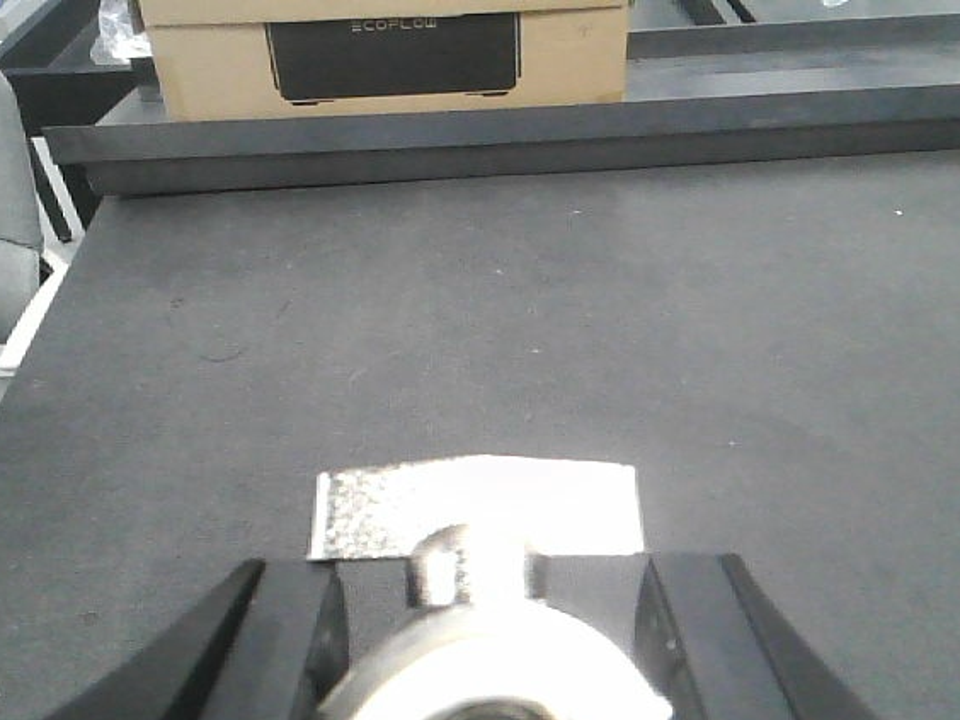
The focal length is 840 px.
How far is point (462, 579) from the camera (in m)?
0.107
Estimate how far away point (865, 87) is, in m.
0.878
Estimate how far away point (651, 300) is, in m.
0.728
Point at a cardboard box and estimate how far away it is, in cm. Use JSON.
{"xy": [234, 58], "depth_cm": 79.1}
